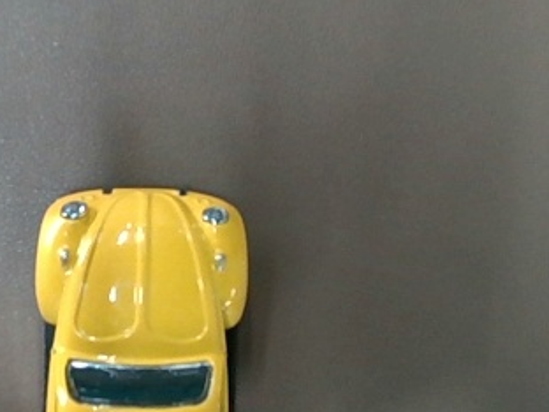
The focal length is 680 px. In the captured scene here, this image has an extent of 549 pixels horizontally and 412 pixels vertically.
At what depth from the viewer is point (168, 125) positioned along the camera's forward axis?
16.0 cm

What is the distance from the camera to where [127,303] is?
13.6 cm

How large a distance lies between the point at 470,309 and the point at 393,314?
0.79 inches

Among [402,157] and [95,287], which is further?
[402,157]

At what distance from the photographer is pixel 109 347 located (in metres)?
0.135

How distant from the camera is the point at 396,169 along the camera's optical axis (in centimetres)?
17.2

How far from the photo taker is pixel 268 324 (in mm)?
170

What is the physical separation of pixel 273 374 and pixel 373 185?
53mm

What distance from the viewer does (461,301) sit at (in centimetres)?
17.9

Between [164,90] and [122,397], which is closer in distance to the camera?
[122,397]

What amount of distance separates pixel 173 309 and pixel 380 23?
85mm

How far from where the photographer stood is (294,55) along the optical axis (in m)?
0.165

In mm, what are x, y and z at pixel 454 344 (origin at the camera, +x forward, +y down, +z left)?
(180, 35, -45)

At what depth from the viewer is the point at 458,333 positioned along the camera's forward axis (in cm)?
18.0

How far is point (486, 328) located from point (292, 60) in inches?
3.27

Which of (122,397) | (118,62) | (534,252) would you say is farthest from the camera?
(534,252)

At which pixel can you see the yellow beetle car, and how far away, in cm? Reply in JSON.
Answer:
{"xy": [139, 389], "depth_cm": 13.5}

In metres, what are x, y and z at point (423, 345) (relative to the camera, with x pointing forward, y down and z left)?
(0.178, 0.035, -0.037)
